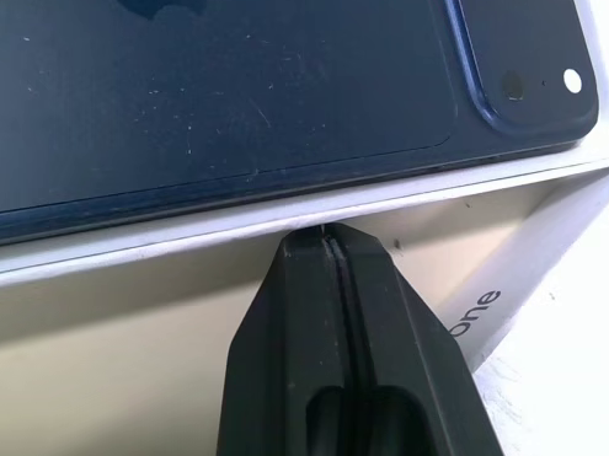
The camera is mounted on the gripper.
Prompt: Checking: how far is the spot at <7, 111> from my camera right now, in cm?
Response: 6.8 cm

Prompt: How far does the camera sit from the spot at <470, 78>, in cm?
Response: 10.4 cm

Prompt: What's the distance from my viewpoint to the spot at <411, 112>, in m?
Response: 0.095 m

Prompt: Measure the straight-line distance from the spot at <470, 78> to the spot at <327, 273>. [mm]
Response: 58 mm

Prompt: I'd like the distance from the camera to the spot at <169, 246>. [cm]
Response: 7.9 cm

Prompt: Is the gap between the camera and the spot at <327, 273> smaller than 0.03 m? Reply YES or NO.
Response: NO

